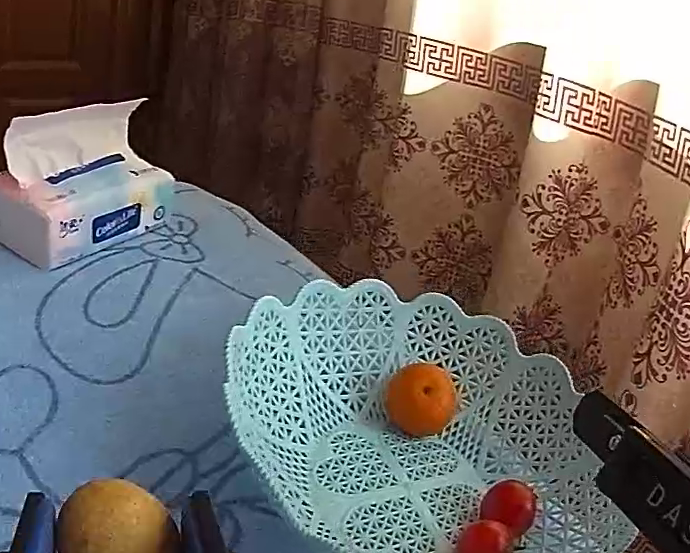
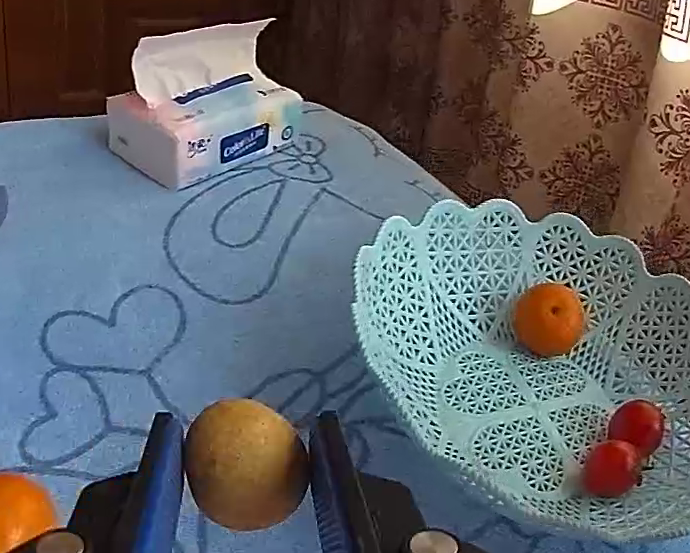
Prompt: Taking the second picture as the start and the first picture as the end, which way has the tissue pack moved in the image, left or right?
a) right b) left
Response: b) left

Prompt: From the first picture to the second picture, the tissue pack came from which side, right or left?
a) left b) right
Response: a) left

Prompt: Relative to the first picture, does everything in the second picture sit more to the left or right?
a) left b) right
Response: b) right

